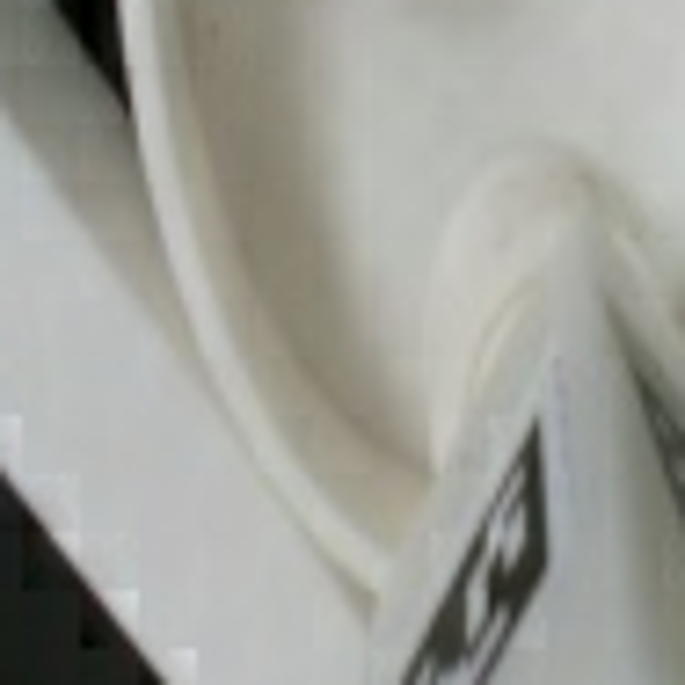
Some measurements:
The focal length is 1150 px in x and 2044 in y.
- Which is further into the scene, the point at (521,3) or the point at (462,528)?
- The point at (521,3).
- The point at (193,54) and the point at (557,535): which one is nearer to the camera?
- The point at (557,535).
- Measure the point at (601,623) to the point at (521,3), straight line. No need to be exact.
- 4 in.
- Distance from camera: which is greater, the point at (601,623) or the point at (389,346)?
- The point at (389,346).
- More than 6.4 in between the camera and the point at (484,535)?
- No.
